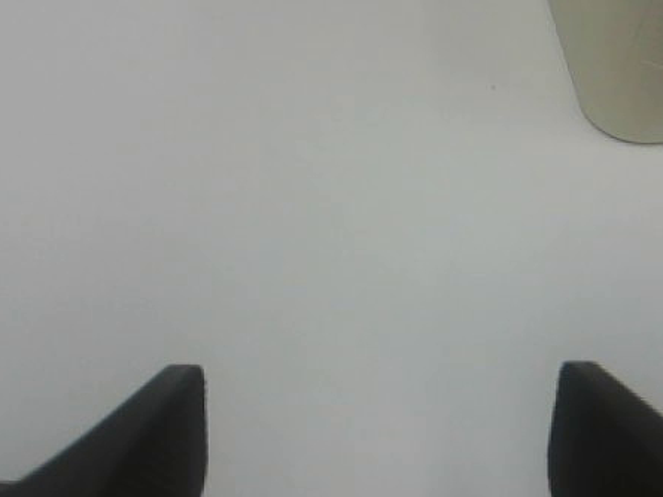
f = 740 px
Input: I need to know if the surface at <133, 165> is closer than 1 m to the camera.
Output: Yes
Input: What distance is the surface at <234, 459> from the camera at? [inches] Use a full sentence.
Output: The surface at <234, 459> lies at roughly 13.1 in from the camera.
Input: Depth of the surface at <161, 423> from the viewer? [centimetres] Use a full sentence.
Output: Seen from the camera, the surface at <161, 423> lies at a depth of 9.8 cm.
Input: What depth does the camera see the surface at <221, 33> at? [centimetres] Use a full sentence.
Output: The estimated depth of the surface at <221, 33> from the camera is 46.8 cm.
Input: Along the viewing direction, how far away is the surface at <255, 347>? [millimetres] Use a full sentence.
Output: From the viewpoint of this photo, the surface at <255, 347> is 359 mm away.
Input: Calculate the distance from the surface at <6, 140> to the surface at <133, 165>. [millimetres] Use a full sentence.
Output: The surface at <6, 140> and the surface at <133, 165> sit about 73 mm from each other.
